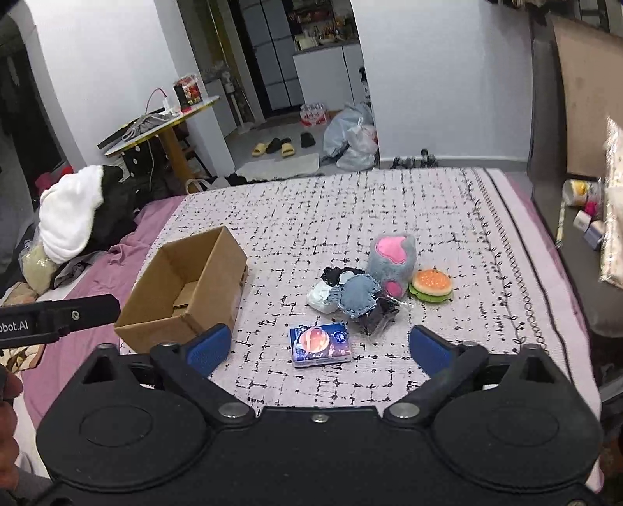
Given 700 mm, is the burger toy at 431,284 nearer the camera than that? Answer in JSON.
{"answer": true}
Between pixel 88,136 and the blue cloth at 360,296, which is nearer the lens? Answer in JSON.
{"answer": "blue cloth at 360,296"}
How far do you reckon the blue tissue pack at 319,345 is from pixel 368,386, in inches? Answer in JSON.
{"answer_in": 3.0}
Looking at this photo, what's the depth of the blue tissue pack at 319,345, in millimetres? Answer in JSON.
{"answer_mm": 337}
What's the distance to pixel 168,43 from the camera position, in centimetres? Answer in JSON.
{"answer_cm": 124.3}
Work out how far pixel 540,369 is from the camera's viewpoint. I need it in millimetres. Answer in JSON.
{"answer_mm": 65}
